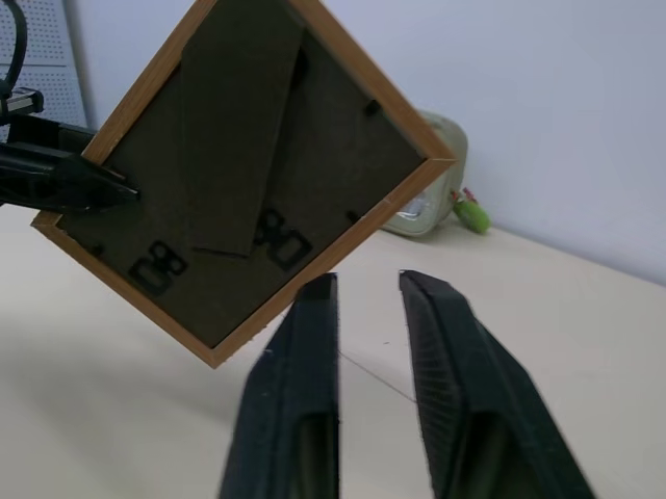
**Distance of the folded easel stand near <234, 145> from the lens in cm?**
Somewhere near 18.7cm.

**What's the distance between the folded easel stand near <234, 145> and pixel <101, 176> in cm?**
Approximately 6.8cm.

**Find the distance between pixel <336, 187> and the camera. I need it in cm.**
Depth: 19.3cm.

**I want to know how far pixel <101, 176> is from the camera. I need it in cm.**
19.6cm or so.

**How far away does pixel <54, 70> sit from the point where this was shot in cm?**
It's roughly 102.5cm from the lens.

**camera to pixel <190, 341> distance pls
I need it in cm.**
Somewhere near 23.3cm.

